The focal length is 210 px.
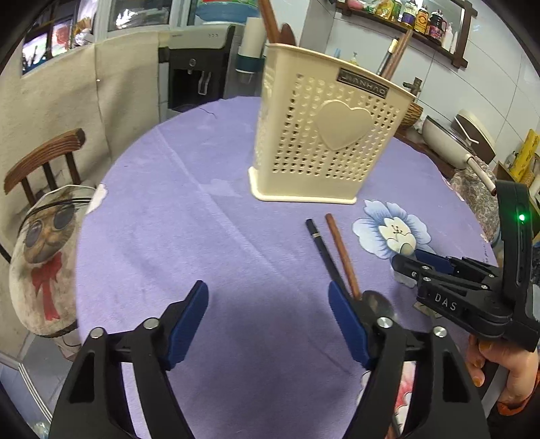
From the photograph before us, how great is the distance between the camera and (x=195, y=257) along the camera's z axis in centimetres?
16.1

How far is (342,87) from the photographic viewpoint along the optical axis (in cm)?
13.1

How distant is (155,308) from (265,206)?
0.142m

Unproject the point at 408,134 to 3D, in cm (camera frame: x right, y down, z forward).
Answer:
(58.7, -39.3, 66.6)

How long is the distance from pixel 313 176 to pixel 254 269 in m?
0.112

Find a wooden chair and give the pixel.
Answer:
(43, 158)

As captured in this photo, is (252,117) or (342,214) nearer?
(342,214)

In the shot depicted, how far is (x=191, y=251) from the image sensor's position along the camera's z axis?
0.164m

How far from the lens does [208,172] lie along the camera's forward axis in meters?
0.233

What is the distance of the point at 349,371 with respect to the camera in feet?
0.388

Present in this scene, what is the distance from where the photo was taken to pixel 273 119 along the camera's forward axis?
0.502ft

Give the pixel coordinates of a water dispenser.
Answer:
(196, 77)

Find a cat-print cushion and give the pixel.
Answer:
(43, 242)

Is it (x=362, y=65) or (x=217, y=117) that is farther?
(x=362, y=65)

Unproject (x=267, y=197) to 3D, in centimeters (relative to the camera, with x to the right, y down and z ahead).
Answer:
(-0.3, -3.2, 21.8)

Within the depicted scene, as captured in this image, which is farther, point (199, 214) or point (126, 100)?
point (126, 100)

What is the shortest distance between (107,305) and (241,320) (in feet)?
0.353

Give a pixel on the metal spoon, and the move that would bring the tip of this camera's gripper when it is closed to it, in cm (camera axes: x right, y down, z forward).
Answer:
[376,301], offset (9.3, 2.9, 2.5)

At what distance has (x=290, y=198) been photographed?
223mm

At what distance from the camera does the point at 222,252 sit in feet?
0.554

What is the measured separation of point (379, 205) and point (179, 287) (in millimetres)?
260

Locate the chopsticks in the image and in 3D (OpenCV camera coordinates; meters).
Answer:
[341,249], at (0.069, 0.021, 0.190)
